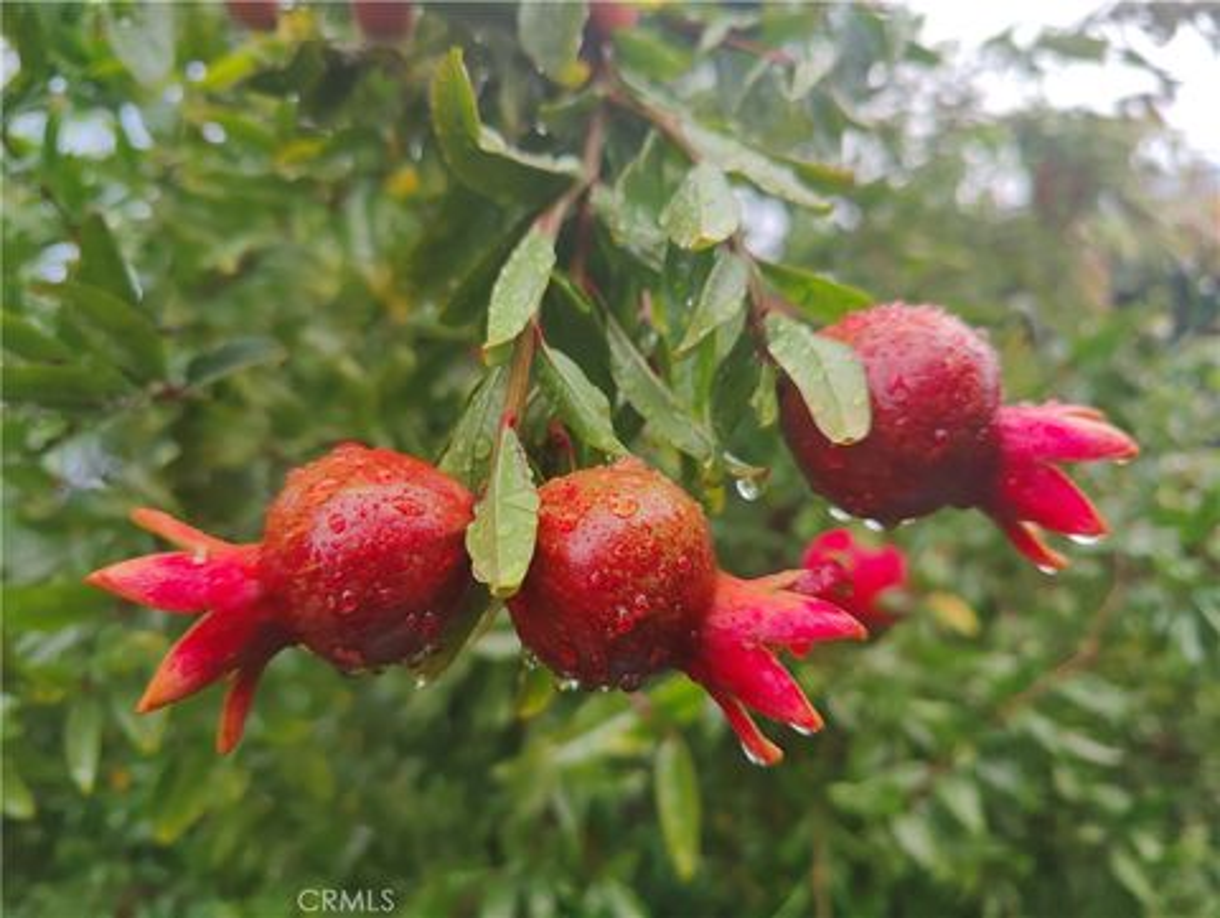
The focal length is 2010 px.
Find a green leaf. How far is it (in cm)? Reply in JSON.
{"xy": [504, 520], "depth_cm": 36.1}
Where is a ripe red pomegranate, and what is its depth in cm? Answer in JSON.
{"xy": [308, 575], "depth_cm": 37.0}
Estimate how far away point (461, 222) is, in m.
0.508
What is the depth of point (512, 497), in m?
0.366
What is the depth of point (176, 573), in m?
0.383
